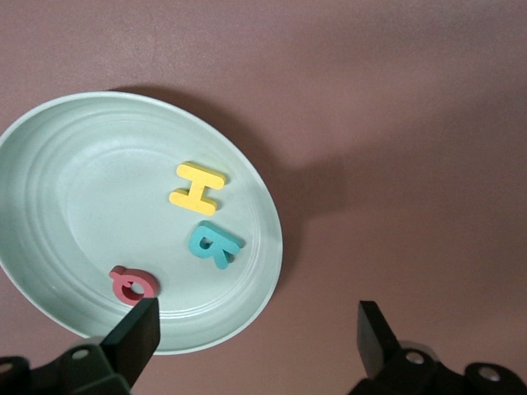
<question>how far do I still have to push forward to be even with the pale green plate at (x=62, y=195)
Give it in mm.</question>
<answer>77</answer>
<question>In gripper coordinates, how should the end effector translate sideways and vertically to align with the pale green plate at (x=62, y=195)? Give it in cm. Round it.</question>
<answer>left 14 and up 5</answer>
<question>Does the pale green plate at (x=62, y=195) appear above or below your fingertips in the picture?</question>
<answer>above</answer>
